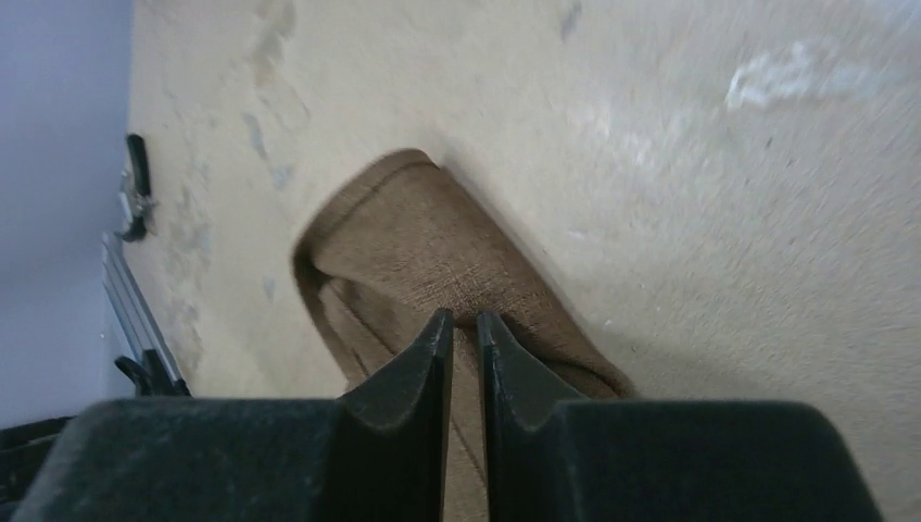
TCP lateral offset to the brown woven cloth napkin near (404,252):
2 centimetres left
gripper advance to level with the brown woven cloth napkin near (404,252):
3 centimetres
